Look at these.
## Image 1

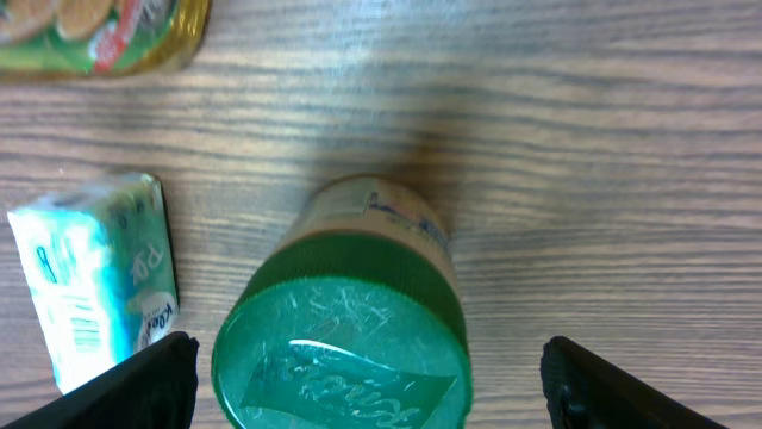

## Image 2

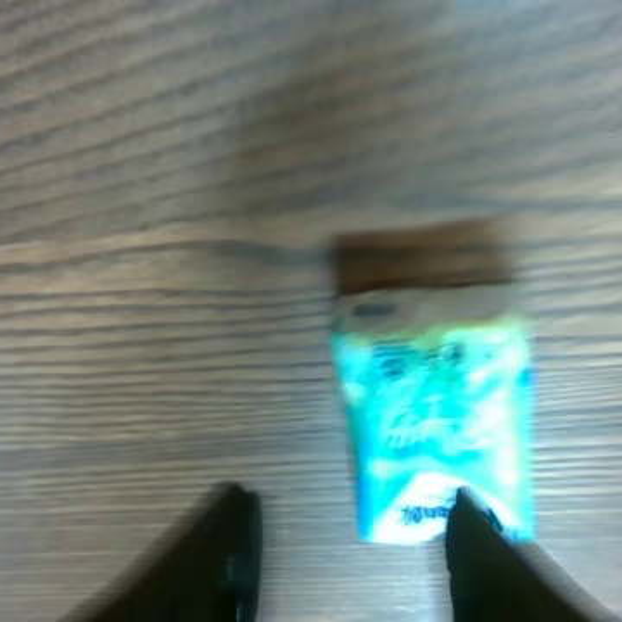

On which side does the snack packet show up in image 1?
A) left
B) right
A) left
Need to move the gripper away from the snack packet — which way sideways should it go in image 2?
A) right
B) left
B) left
